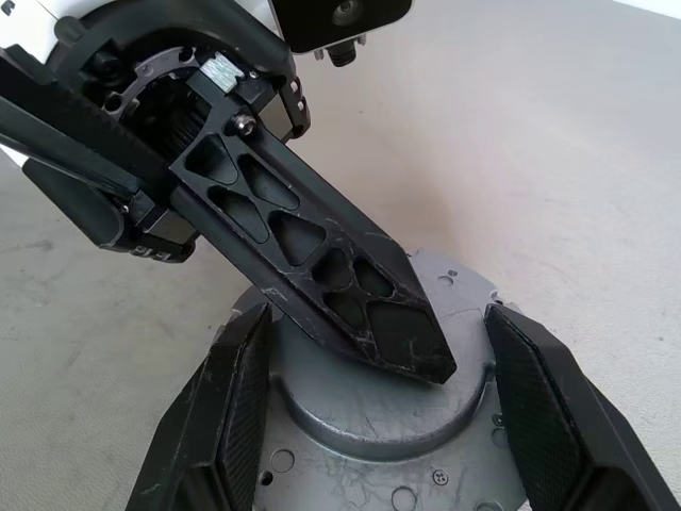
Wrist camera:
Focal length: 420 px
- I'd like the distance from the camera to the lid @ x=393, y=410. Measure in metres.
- about 0.087 metres
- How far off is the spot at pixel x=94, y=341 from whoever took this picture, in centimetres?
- about 14.5 centimetres
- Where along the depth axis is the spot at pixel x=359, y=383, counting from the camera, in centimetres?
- about 9.2 centimetres
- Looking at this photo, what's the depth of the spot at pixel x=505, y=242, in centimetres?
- about 18.4 centimetres
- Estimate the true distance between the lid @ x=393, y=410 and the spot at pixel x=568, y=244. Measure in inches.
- about 5.4 inches
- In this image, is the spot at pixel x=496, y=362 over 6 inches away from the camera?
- no
